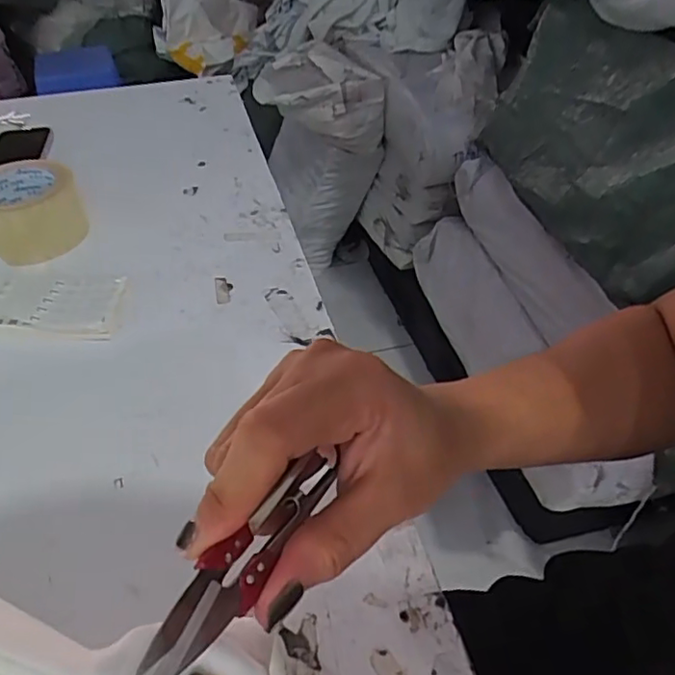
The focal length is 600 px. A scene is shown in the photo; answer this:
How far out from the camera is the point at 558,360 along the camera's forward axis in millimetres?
331

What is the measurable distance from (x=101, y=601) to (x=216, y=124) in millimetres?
663

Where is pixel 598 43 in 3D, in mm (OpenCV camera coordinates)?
(421, -476, 982)

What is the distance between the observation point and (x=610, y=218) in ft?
3.161

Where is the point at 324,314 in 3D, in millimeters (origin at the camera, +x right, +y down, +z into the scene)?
(-12, -21, 547)

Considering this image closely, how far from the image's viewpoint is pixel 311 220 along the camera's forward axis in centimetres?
168.2

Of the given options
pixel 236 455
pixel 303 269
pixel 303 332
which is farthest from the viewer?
pixel 303 269

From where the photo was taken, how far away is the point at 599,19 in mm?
978

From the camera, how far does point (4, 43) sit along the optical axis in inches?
69.14

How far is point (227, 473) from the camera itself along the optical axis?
175mm

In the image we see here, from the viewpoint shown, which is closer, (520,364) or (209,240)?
(520,364)

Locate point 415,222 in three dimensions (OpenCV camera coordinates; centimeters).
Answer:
(19.7, -29.3, 152.9)

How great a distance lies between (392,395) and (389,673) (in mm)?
204

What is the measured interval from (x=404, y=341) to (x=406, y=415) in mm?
1443

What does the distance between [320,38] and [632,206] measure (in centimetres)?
101.7

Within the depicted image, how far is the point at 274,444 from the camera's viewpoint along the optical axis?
0.561 ft

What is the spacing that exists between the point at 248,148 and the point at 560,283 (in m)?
0.677

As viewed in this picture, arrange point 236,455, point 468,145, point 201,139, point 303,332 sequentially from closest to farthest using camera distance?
point 236,455
point 303,332
point 201,139
point 468,145

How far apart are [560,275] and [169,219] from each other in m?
0.807

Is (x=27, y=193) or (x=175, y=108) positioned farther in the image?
(x=175, y=108)

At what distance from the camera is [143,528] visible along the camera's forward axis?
15.30 inches

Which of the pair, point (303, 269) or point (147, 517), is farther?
point (303, 269)

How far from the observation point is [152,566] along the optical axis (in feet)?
1.216
